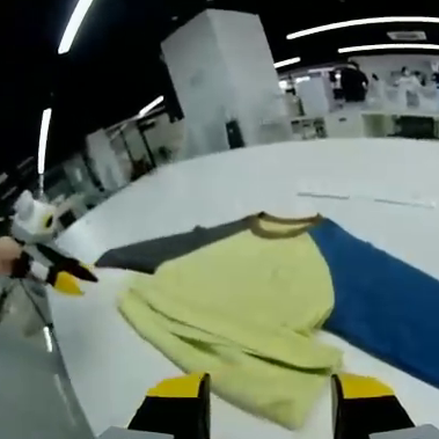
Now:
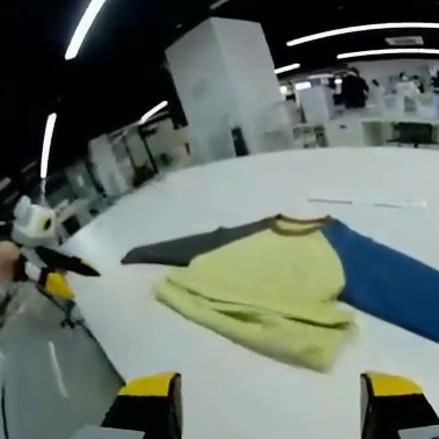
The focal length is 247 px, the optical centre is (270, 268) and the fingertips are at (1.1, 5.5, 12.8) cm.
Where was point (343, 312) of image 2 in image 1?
[327, 348]
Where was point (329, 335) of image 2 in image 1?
[305, 383]
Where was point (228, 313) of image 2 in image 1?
[186, 339]
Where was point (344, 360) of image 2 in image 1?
[321, 413]
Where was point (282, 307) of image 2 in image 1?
[248, 338]
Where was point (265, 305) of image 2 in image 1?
[231, 332]
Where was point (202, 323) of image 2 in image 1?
[159, 349]
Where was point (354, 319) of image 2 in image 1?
[341, 357]
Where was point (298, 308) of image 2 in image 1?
[271, 342]
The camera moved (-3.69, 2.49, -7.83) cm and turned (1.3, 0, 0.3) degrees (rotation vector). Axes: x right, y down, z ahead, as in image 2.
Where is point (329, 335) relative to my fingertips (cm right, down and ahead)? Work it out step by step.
In image 1: (305, 383)
Lens distortion: too large to triangulate
Depth ≈ 27.5 cm
Right of the camera ≈ 6.9 cm
Down from the camera ≈ 7.8 cm
Offset = (right, down, depth) - fingertips = (6.9, 7.8, 27.5) - (1.1, 5.5, 12.8) = (5.8, 2.3, 14.7) cm
If I closed now, would that point be between the fingertips? no
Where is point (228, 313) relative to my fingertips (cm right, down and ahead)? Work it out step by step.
In image 1: (186, 339)
Lens distortion: too large to triangulate
Depth ≈ 35.1 cm
Right of the camera ≈ -6.1 cm
Down from the camera ≈ 6.5 cm
Offset = (right, down, depth) - fingertips = (-6.1, 6.5, 35.1) - (1.1, 5.5, 12.8) = (-7.2, 1.0, 22.3) cm
If I closed now, would that point be between the fingertips? no
